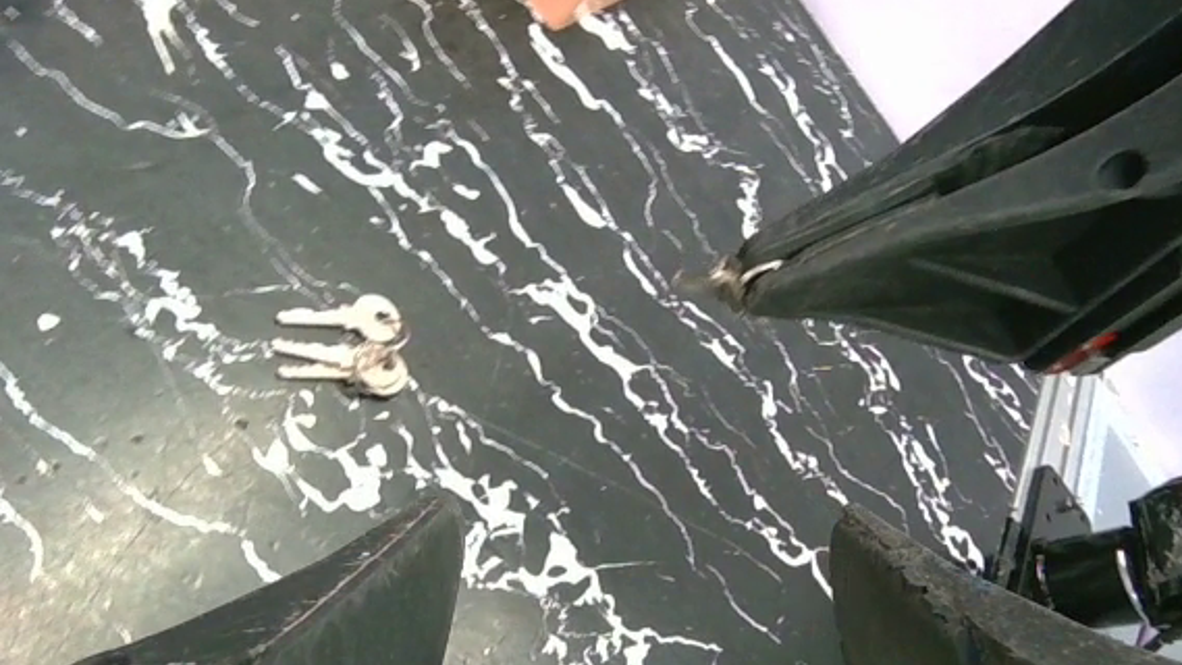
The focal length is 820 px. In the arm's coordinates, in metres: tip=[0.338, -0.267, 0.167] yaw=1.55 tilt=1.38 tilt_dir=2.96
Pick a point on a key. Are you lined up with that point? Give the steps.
Key: pixel (377, 318)
Where the gripper would land if lowered vertically: (332, 639)
Gap right in the picture ≈ -0.005 m (measured parallel to the ground, though from here the point appears right of the landing spot)
Gap up in the picture ≈ 0.117 m
Picture right, in the arm's axes = (cos(yaw), sin(yaw)) = (cos(1.55), sin(1.55)) = (0.021, 1.000)
Picture up, in the arm's axes = (-sin(yaw), cos(yaw)) = (-1.000, 0.021)
Move = gap right × picture right + gap up × picture up = -0.005 × (0.021, 1.000) + 0.117 × (-1.000, 0.021) = (-0.117, -0.003) m
New position = tip + move = (0.338, -0.267) + (-0.117, -0.003) = (0.221, -0.270) m
Distance to move = √((-0.117)² + (-0.003)²) = 0.117 m
Lined up (within 0.02 m)? 0.117 ≥ 0.02, so no
